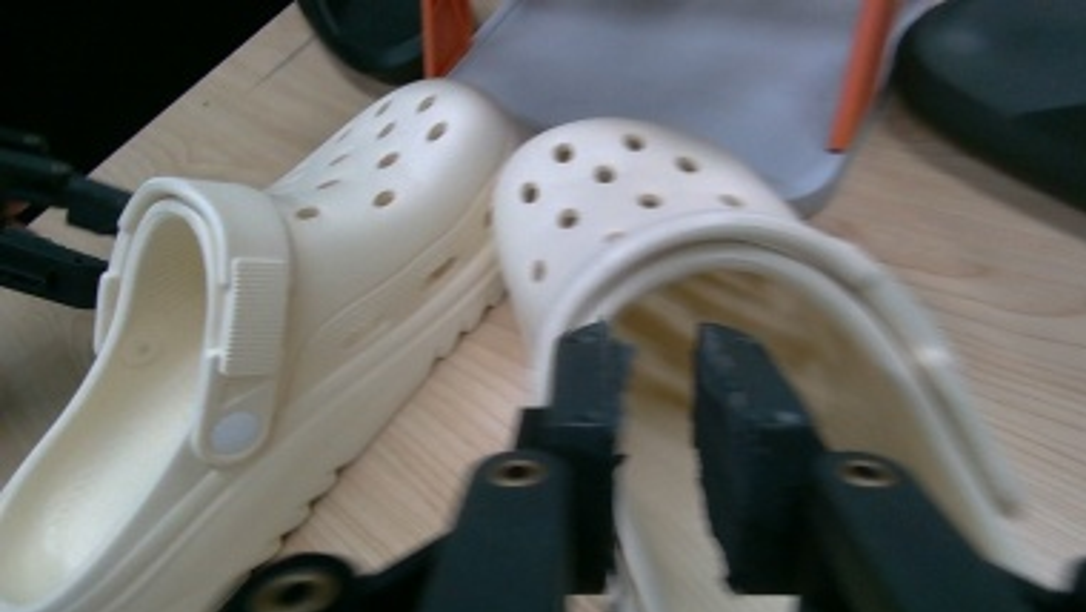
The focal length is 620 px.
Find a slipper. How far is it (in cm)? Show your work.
Position in the image: (292, 293)
Edge pixels: (115, 246), (353, 456)
Size in pixels = sqrt((353 - 115)^2 + (456 - 246)^2) = 317 px
True size: about 11.5 cm
Depth = focal length * true size / size in pixels = 620 * 11.5 / 317 = 22.5 cm
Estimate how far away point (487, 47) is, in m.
0.370
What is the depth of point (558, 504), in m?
0.066
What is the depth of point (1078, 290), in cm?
20.3
